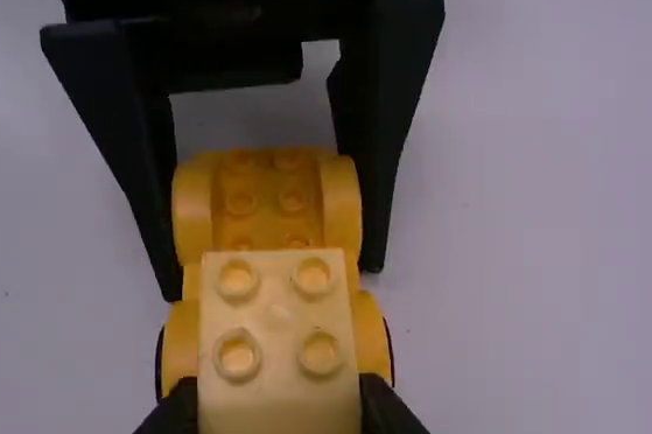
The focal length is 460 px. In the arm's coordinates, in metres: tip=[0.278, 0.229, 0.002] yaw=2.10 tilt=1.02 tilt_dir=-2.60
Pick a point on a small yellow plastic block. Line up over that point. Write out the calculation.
Small yellow plastic block: at (279, 412)
Where the gripper would land: (285, 401)
Gap right in the image ≈ -0.002 m
Gap up in the image ≈ -0.003 m
Image right, in the arm's axes = (cos(yaw), sin(yaw)) = (cos(2.10), sin(2.10)) = (-0.505, 0.863)
Image up, in the arm's axes = (-sin(yaw), cos(yaw)) = (-0.863, -0.505)
Move = gap right × image right + gap up × image up = -0.002 × (-0.505, 0.863) + (-0.003) × (-0.863, -0.505) = (0.004, 0.000) m
New position = tip + move = (0.278, 0.229) + (0.004, 0.000) = (0.282, 0.229) m
Distance to move = √(0.004² + 0.000²) = 0.004 m
Already lined up (within 0.02 m)? 0.004 < 0.02, so yes
